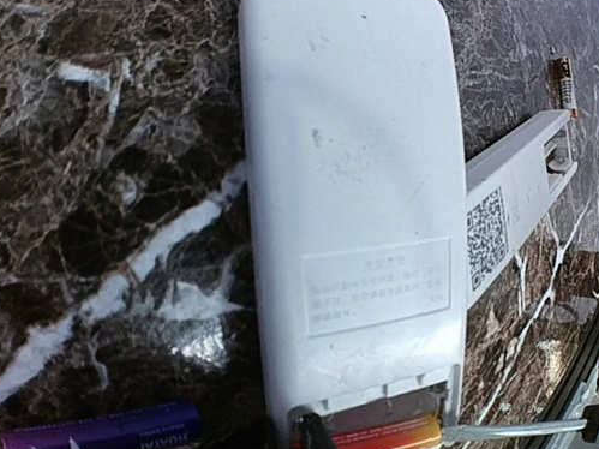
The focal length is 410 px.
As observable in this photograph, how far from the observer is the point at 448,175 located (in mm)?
96

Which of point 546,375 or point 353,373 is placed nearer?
point 353,373

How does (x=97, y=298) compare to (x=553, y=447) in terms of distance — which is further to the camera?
(x=553, y=447)

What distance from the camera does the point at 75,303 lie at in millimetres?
72

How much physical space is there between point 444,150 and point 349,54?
1.29 inches

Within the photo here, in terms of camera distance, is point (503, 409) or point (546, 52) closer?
point (503, 409)

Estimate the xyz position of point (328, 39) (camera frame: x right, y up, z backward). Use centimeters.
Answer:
(0.7, 4.0, -8.3)

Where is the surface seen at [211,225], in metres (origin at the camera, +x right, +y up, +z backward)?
(-0.019, 0.000, -0.090)

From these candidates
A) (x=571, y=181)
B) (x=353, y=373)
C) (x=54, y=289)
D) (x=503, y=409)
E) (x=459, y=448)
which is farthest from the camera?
(x=571, y=181)

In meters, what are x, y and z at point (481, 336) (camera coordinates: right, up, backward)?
(0.082, -0.051, -0.169)

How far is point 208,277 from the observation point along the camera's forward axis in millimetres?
90

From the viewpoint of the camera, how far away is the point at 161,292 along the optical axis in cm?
8.4

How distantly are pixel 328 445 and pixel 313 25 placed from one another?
0.290ft

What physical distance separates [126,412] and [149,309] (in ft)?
0.075

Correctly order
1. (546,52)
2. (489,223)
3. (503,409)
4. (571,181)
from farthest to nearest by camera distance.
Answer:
(571,181) > (546,52) > (503,409) > (489,223)

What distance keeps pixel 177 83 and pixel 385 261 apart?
6.1 centimetres

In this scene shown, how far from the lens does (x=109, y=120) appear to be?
2.96 inches

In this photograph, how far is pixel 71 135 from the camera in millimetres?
71

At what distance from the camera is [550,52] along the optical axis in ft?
0.752

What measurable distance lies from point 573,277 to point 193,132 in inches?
11.55

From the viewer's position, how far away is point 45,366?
0.068 m

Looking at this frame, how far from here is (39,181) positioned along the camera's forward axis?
6.7cm

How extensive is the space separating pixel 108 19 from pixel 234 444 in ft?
0.346
